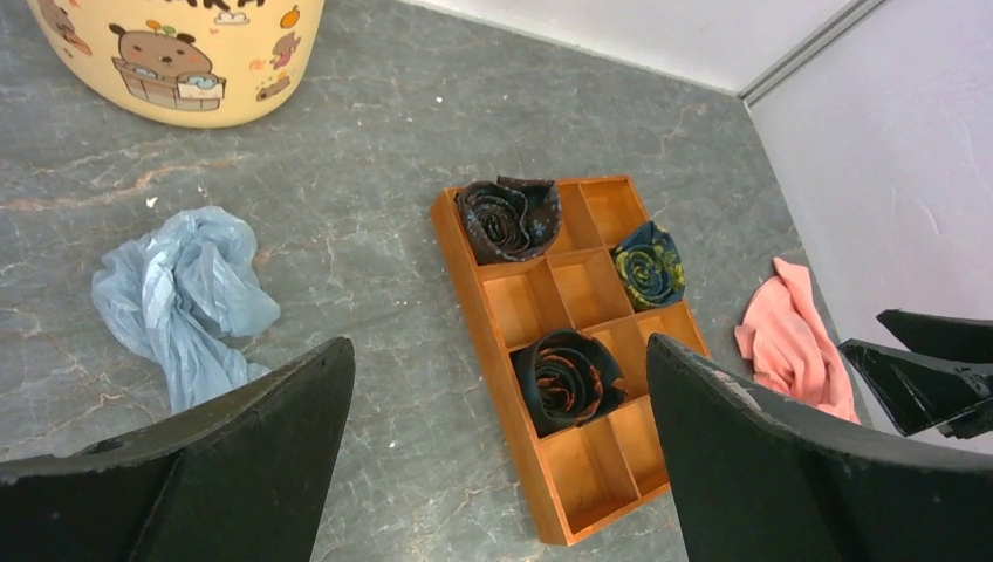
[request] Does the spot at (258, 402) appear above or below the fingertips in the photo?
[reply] The spot at (258, 402) appears below the fingertips in the photo.
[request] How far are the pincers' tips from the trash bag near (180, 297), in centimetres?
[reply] approx 31.2 cm
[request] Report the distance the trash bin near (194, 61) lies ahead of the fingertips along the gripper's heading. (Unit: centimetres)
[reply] Approx. 28.6 cm.
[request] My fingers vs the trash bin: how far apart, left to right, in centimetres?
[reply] Maybe 22.7 cm to the left.
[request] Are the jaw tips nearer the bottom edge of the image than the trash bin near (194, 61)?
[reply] Yes.
